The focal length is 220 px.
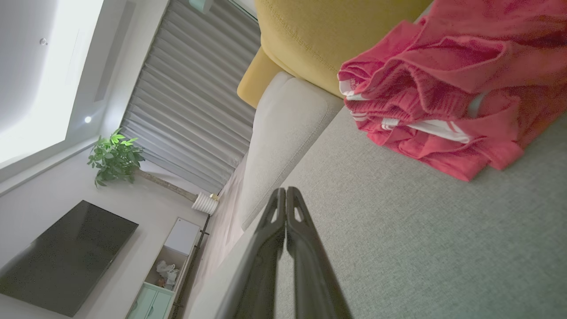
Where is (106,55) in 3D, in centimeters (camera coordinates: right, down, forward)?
(-245.7, -169.4, 293.0)

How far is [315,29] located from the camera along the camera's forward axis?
46.8cm

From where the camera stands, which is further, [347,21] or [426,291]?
[347,21]

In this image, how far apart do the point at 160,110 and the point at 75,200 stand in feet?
6.081

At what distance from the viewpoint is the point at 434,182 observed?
182 mm

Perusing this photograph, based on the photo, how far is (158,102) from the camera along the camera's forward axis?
12.004 ft

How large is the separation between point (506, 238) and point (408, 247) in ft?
0.203

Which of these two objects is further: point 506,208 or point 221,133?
point 221,133

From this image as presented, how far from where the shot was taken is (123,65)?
3322mm

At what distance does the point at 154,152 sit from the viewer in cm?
406.2

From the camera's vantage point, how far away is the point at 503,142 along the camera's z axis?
0.462ft

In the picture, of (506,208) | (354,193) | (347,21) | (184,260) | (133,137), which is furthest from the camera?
(133,137)

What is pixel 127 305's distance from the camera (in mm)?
2173

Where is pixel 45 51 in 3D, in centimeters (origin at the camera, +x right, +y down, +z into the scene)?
(-234.8, -123.6, 199.6)

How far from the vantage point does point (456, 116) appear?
0.453 ft

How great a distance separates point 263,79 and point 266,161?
7.418 ft

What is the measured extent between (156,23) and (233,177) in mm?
2572

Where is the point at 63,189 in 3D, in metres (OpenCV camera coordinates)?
(-2.836, 0.166, 2.705)

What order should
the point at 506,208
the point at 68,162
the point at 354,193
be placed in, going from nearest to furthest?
the point at 506,208, the point at 354,193, the point at 68,162

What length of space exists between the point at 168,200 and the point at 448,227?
401.8 centimetres

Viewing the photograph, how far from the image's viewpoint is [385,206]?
8.29 inches

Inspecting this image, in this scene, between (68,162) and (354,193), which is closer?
(354,193)

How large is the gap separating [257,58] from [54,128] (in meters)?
2.748
